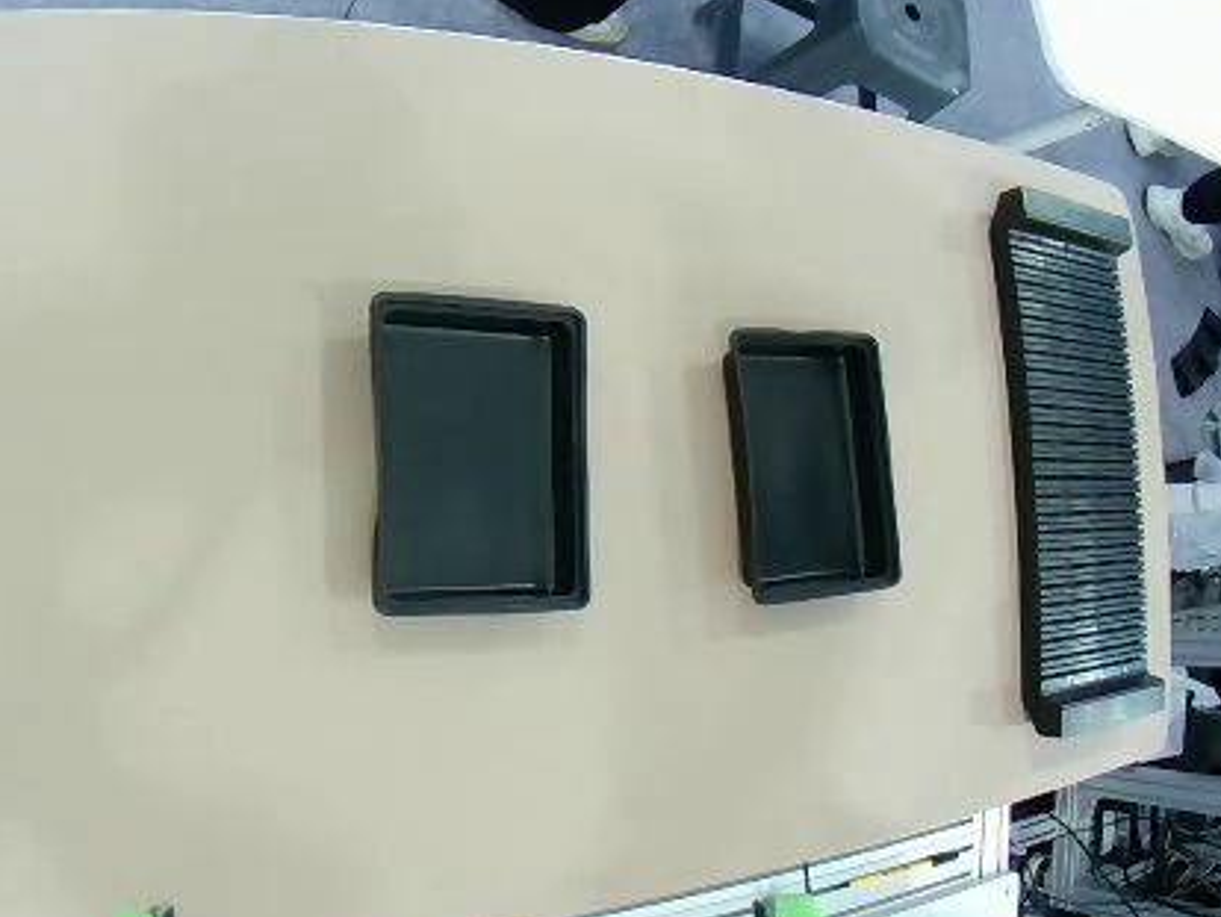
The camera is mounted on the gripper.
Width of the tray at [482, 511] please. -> 12.9 cm
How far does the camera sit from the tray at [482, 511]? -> 66.0 cm
